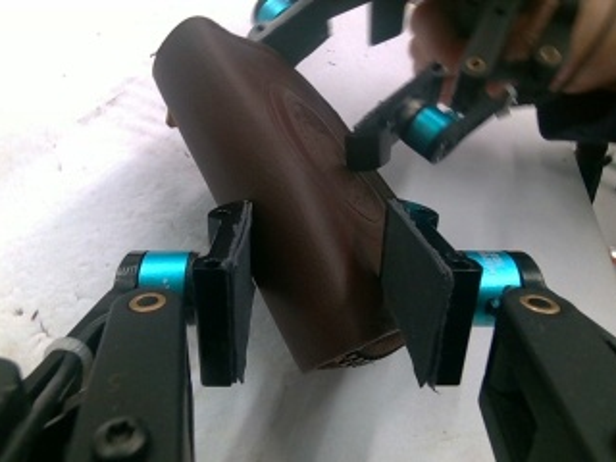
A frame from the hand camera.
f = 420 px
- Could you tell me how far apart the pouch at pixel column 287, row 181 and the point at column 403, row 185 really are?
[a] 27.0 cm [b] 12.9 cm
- b
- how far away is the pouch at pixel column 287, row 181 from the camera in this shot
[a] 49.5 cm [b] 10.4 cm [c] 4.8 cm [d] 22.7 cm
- b
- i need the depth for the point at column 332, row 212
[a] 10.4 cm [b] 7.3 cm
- a
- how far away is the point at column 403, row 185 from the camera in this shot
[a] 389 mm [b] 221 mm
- b
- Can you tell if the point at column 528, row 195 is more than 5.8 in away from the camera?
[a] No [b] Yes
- b
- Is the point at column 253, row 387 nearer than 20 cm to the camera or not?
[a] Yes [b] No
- a
